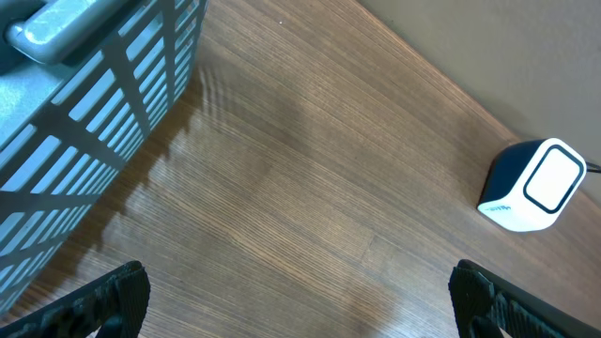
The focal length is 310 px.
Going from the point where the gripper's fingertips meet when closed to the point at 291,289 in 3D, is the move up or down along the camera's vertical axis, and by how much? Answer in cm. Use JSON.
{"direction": "down", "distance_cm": 10.7}

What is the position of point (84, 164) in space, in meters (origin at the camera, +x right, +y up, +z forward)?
(-0.133, 0.003, 0.186)

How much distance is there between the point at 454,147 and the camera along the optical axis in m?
0.468

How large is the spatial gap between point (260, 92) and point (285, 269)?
21.8cm

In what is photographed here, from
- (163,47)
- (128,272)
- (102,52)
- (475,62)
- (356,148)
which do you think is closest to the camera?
(128,272)

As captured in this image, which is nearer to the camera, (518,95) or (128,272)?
(128,272)

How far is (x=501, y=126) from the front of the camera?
50.7cm

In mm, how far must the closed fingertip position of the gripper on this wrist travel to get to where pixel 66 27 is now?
110

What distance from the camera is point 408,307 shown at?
403 mm

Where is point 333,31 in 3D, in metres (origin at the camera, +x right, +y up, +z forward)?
(0.046, 0.196, 0.430)

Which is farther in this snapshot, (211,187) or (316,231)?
(316,231)

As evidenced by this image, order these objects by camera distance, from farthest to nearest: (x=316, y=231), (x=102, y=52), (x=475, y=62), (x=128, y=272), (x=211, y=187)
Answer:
(x=475, y=62)
(x=316, y=231)
(x=211, y=187)
(x=102, y=52)
(x=128, y=272)

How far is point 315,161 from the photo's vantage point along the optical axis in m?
0.392

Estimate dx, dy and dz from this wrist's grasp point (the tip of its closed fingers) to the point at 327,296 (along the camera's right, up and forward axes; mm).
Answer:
(33, -121, 276)

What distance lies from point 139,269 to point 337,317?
13.04 inches

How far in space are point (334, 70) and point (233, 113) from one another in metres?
0.155

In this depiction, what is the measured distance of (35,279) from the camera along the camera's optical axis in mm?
284

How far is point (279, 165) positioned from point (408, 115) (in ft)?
0.694

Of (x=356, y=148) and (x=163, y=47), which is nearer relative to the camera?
(x=163, y=47)

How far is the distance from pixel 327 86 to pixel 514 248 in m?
0.388

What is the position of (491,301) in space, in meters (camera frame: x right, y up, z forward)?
(0.047, -0.033, 0.075)

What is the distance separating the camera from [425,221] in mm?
432

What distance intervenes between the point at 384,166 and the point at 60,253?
382 millimetres

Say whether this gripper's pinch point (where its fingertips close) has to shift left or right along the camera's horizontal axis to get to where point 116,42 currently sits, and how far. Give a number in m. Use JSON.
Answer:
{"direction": "left", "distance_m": 0.078}

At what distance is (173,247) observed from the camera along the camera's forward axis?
0.325 metres

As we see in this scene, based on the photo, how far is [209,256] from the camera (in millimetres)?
335

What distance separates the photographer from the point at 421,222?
16.88 inches
